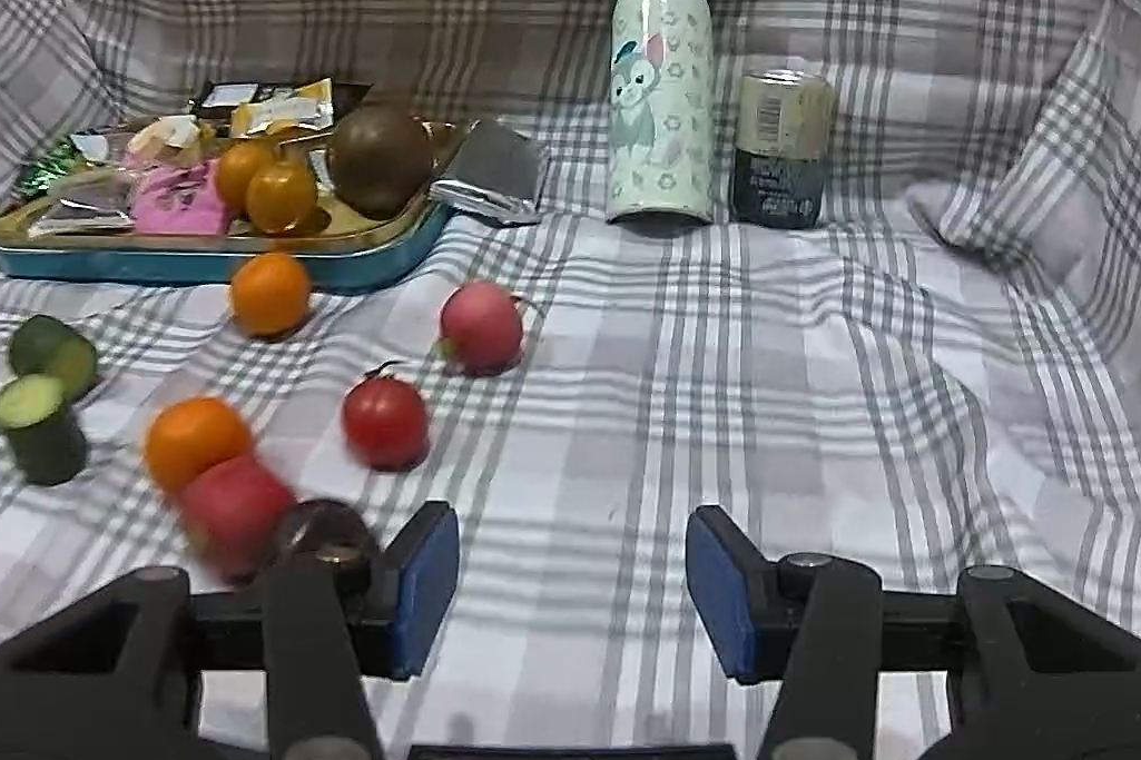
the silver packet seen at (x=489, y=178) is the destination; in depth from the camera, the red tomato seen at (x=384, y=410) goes farther
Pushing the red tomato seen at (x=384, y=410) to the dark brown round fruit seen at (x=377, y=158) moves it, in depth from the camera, farther
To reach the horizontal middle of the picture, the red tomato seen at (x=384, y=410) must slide right.
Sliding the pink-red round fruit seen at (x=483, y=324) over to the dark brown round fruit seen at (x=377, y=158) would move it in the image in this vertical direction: up.
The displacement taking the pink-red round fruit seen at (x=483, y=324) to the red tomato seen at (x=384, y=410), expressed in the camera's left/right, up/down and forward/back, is 0.032 m to the left, 0.032 m down and 0.051 m back.
